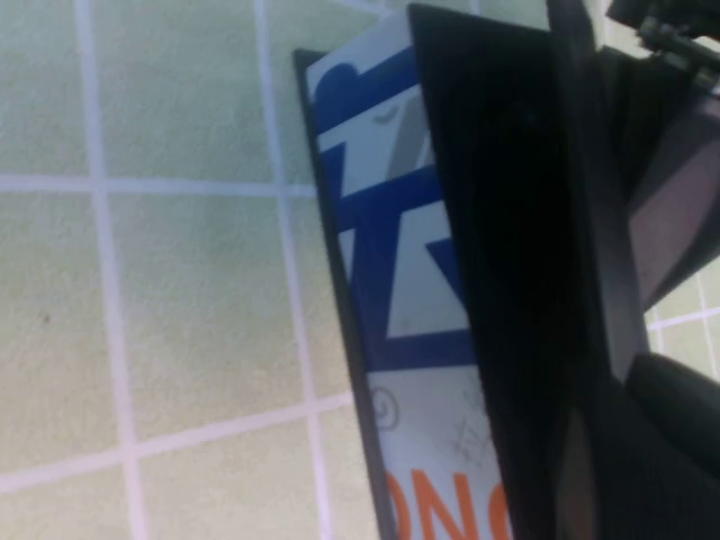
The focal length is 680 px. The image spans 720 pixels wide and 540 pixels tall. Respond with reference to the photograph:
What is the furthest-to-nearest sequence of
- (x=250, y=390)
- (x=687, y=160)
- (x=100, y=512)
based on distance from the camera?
(x=687, y=160)
(x=250, y=390)
(x=100, y=512)

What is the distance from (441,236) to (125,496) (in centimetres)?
7.2

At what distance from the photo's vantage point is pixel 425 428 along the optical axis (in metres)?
0.14

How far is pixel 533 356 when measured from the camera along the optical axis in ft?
0.43

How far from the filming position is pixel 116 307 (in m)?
0.12

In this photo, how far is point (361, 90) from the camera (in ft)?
0.46

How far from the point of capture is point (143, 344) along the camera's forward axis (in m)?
0.12

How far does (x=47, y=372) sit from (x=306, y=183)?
0.217 feet

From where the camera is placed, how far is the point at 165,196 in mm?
130

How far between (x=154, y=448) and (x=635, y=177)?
0.390 feet

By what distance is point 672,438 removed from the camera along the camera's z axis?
0.09 meters

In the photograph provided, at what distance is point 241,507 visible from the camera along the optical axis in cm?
13.1

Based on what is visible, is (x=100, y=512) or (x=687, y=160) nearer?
(x=100, y=512)

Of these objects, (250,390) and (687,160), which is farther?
(687,160)

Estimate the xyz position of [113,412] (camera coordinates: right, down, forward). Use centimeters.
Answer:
(-4.2, 2.2, 11.8)

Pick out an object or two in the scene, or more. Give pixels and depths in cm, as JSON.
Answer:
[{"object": "flat black lid", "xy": [506, 225], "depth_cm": 13.5}]

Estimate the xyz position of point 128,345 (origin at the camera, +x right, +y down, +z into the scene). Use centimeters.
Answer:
(-4.0, 1.1, 12.1)

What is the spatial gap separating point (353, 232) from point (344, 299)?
1.5 centimetres
